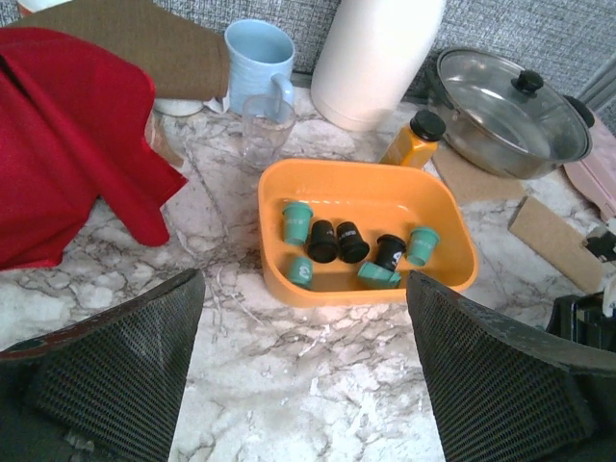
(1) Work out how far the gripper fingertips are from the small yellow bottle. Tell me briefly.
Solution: 36.8 centimeters away.
